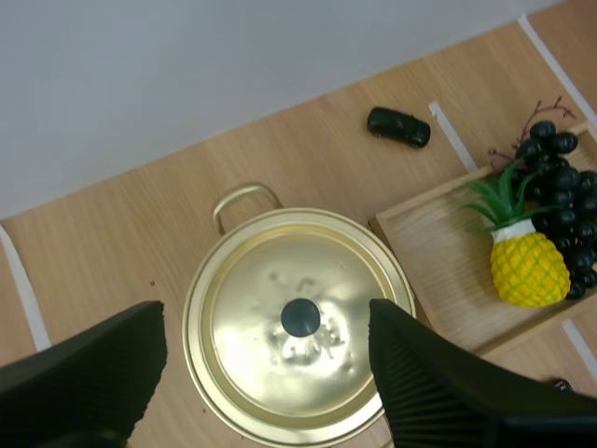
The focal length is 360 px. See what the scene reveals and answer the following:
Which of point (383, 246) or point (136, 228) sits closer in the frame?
point (383, 246)

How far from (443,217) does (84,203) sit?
35.7 centimetres

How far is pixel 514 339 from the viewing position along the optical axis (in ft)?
1.060

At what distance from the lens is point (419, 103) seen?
0.405 m

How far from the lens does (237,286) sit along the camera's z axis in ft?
0.910

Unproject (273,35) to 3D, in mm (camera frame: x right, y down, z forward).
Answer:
(-25, -149, 285)

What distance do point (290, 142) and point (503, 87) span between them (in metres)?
0.257

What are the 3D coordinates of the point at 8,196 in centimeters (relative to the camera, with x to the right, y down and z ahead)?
(-26.5, -2.4, 32.1)

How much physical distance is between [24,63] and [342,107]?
28.0 cm

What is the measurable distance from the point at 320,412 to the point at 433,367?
0.215 meters

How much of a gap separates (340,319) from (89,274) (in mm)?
241

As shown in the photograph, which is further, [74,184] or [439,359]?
[74,184]

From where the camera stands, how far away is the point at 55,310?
1.082ft

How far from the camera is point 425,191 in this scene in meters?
0.379

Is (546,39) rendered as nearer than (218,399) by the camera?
No

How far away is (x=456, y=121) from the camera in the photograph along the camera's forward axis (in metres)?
0.402

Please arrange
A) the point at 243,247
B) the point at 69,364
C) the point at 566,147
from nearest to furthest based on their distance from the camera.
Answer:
the point at 69,364 < the point at 243,247 < the point at 566,147

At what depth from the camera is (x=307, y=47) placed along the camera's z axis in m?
0.319

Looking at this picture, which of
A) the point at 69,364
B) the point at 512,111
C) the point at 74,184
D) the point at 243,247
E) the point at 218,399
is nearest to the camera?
the point at 69,364

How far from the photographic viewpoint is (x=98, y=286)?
337 mm

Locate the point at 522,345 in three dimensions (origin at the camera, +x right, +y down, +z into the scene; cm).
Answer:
(20.9, 11.8, 34.6)

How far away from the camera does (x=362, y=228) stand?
0.940 feet

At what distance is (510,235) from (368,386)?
7.05 inches
